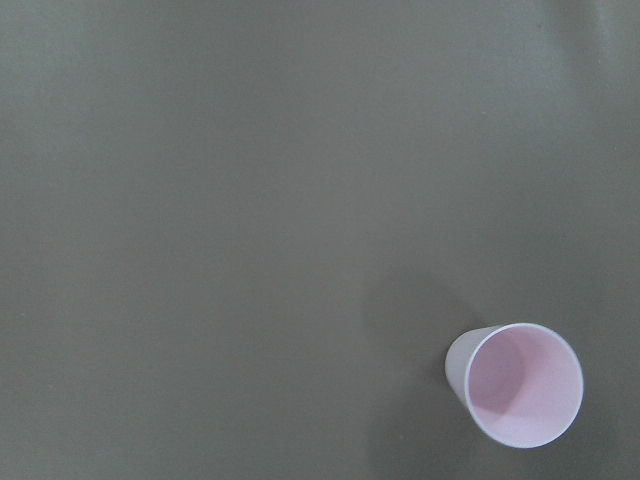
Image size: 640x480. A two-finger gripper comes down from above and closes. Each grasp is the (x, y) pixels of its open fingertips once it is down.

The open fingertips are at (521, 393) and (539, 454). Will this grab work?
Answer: Yes

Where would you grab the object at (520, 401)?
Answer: [[495, 446], [538, 321]]

